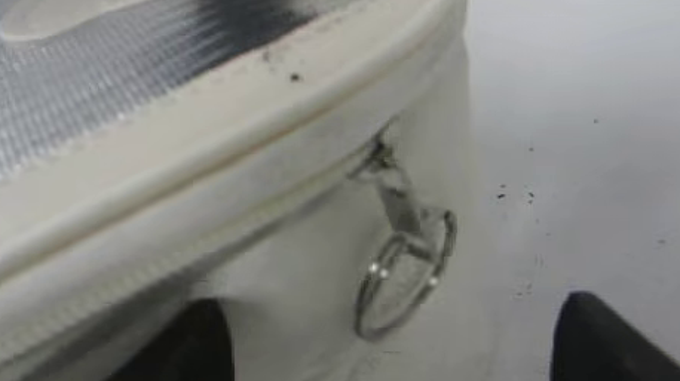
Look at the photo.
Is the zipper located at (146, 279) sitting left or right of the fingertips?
left
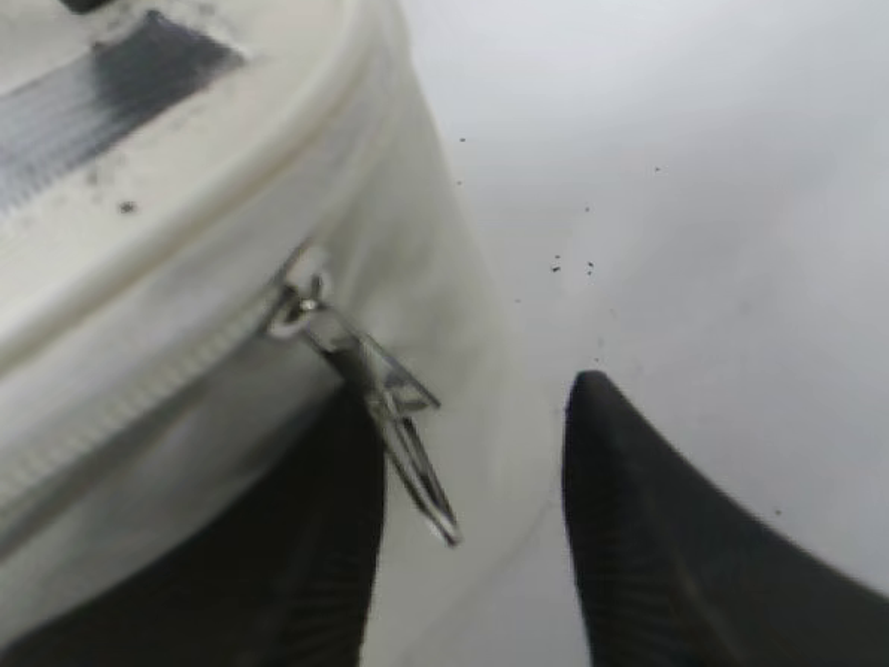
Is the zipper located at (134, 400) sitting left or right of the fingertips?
left
